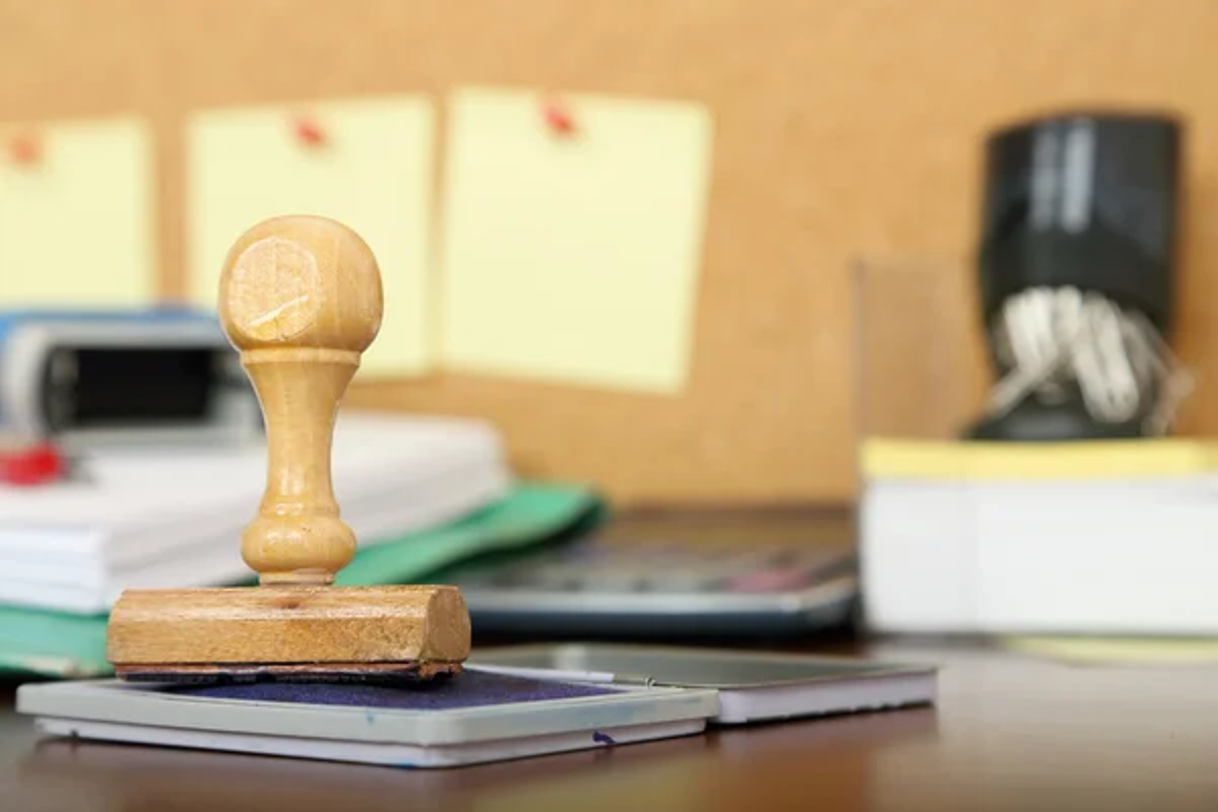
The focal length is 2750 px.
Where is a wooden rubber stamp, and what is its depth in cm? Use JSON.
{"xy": [299, 510], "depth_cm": 46.9}
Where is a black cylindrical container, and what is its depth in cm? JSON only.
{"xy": [1078, 246], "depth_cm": 67.7}
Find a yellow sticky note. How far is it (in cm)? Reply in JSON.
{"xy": [575, 238], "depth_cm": 82.2}
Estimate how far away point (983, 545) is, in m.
0.615
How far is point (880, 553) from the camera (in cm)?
62.3
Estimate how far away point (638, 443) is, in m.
0.821
